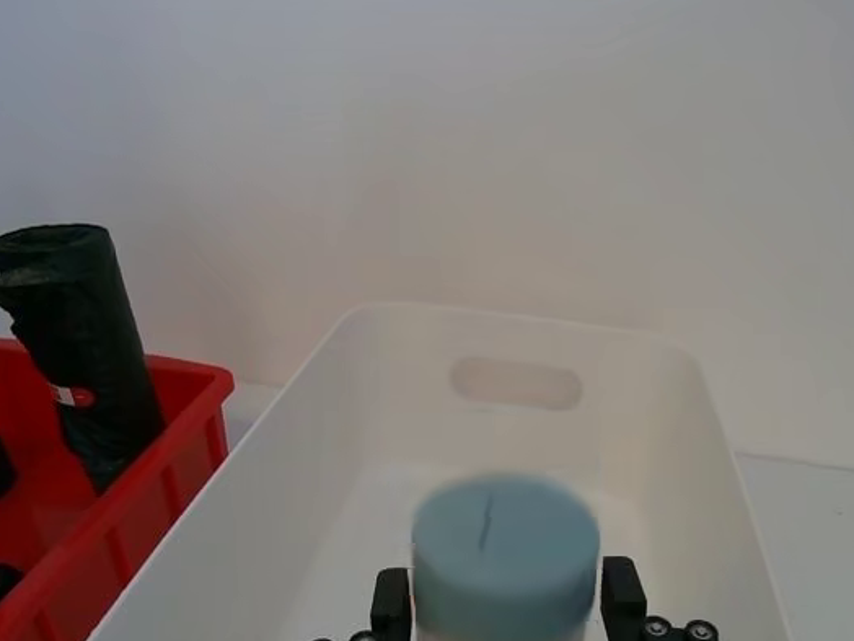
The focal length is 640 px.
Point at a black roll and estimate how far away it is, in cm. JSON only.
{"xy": [61, 287], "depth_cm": 27.7}
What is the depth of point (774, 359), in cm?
42.1
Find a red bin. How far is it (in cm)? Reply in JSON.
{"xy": [79, 545], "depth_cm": 25.9}
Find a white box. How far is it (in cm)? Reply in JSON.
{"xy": [419, 395], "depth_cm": 38.7}
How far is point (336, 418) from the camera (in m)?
0.35
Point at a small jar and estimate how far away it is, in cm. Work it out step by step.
Pixel: (506, 545)
Endpoints: (414, 603), (592, 598)
Size in pixels = sqrt((592 - 414)^2 + (603 - 598)^2) = 178 px
Real size ≈ 4.0 cm
Distance from the camera = focal length * real size / size in pixels = 640 * 4.0 / 178 = 14.4 cm
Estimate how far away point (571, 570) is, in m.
0.14
